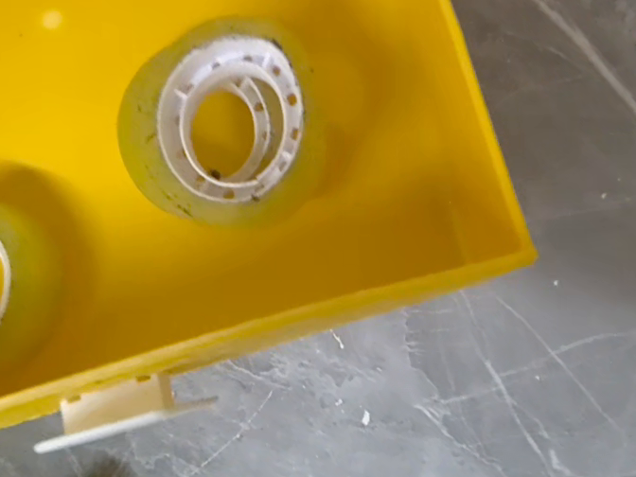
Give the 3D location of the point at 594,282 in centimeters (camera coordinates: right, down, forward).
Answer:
(9.7, 1.4, 23.7)

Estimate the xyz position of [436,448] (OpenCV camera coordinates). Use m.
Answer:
(0.041, 0.069, 0.236)

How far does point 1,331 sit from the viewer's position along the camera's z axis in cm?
16.6

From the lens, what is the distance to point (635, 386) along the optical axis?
0.23m

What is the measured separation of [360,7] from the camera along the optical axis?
0.18 meters

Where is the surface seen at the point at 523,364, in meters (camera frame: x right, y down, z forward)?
(0.072, 0.042, 0.236)

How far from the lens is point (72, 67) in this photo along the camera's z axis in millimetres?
187

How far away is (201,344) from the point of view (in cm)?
10.5

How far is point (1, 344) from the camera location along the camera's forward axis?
0.17m

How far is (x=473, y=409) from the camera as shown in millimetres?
236

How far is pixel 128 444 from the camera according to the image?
249 mm

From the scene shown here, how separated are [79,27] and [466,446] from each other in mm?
185

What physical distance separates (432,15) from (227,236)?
78mm

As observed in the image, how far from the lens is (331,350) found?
0.24 meters

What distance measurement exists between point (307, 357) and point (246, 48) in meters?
0.12
